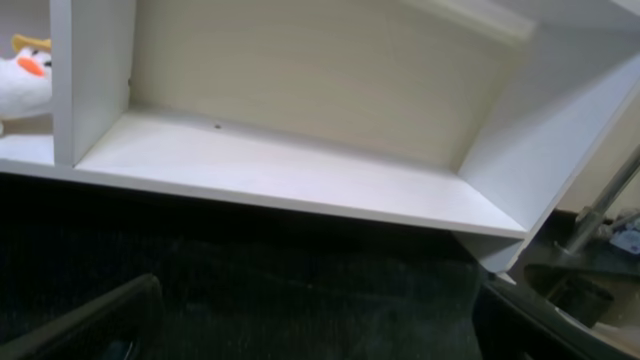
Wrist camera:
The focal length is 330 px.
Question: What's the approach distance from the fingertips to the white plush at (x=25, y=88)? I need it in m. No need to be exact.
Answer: Around 0.19m forward.

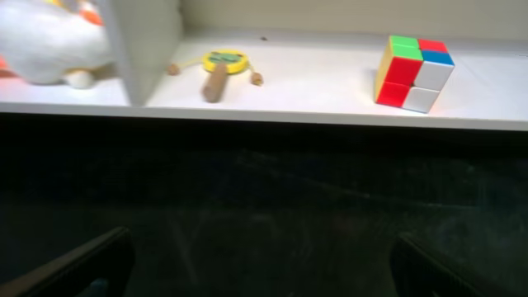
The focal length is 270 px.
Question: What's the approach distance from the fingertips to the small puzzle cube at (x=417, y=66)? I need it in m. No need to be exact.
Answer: Around 0.17m forward.

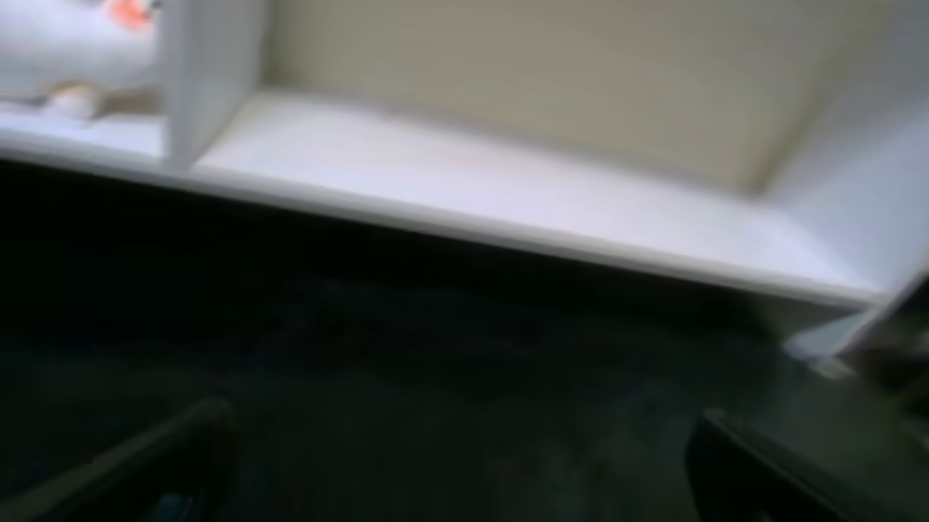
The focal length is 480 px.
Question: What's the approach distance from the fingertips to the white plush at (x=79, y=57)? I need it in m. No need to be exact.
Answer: Around 0.20m forward.

